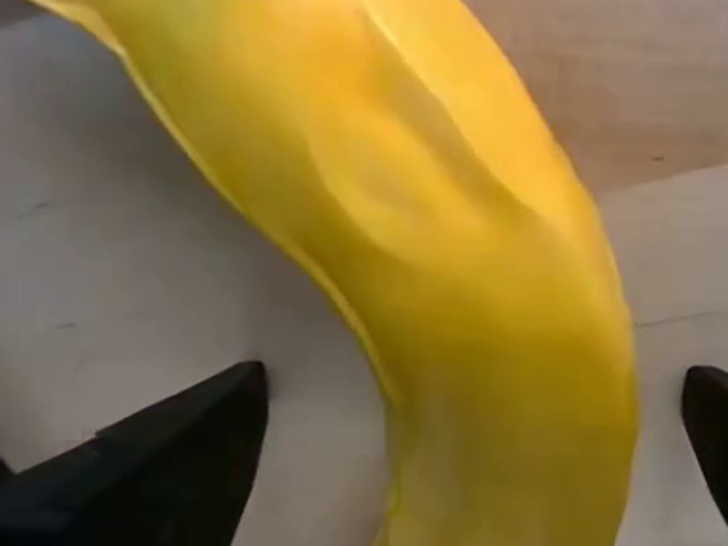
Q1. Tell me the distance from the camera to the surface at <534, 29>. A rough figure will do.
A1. 3 inches

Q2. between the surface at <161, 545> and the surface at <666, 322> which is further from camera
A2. The surface at <666, 322>

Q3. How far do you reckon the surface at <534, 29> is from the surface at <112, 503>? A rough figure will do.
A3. 3 inches

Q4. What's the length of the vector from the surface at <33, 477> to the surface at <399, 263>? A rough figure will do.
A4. 2 inches

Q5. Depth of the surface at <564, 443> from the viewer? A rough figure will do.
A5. 3 inches

